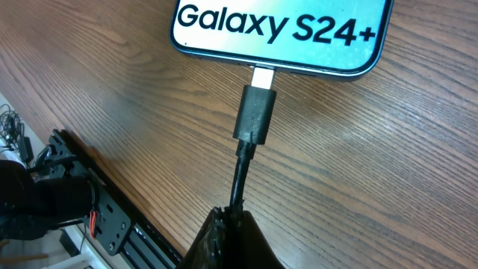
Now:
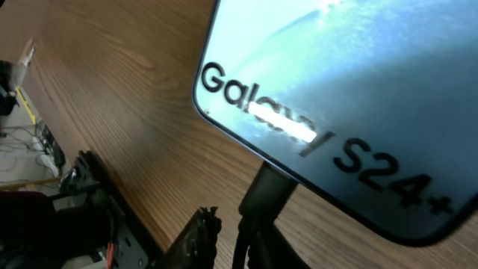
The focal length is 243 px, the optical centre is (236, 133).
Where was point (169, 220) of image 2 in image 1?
[149, 186]
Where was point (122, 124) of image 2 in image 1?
[97, 100]
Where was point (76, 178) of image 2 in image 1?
[52, 154]
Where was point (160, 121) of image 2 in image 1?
[136, 94]
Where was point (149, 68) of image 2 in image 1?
[121, 43]
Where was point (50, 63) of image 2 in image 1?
[12, 43]
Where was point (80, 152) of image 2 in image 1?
[54, 130]
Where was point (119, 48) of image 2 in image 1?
[89, 25]
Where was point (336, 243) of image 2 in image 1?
[298, 186]
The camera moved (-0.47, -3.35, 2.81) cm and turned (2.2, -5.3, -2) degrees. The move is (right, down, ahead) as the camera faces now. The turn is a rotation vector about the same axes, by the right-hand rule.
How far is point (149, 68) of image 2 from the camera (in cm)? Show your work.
Match in image 1: (121, 43)
Lens distortion: small
With the camera's turn undone = (121, 43) rotated by (-2.2, 5.3, 2) degrees = (152, 53)
Disparity in y = 53 − 68 = -15 px
Pixels from centre = 53 − 133 = -80 px
Depth = (focal length × move down − pixels from centre × move ahead) / disparity = (243 × (-3.35) − (-80) × 2.81) / (-15) = (-814.05 − (-224.8)) / (-15) = -589.25 / (-15) = 39.3 cm
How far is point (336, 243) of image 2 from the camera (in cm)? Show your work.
Match in image 1: (298, 186)
Lens distortion: small
With the camera's turn undone = (298, 186) rotated by (-2.2, 5.3, 2) degrees = (321, 200)
Disparity in y = 200 − 243 = -43 px
Pixels from centre = 200 − 133 = 67 px
Depth = (focal length × move down − pixels from centre × move ahead) / disparity = (243 × (-3.35) − 67 × 2.81) / (-43) = (-814.05 − 188.27) / (-43) = -1002.32 / (-43) = 23.3 cm
